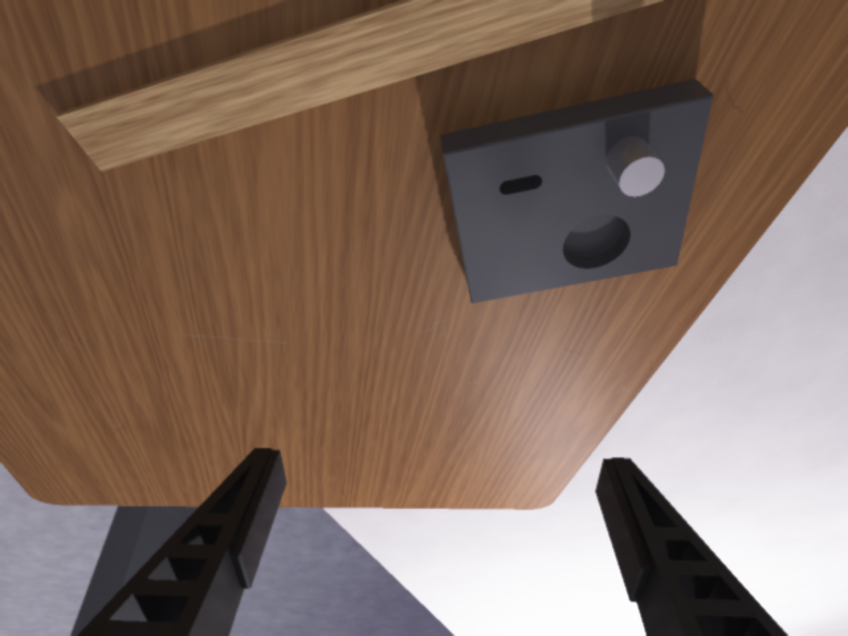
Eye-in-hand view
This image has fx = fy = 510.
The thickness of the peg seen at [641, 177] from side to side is 0.4 inches.
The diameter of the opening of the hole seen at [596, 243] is 0.8 inches.
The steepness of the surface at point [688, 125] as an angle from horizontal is 0 deg.
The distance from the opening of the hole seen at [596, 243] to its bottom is 0.2 inches.
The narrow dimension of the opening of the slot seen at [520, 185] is 0.2 inches.
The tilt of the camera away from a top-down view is 46 deg.
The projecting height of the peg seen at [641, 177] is 0.4 inches.
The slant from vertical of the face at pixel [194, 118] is 90 deg.
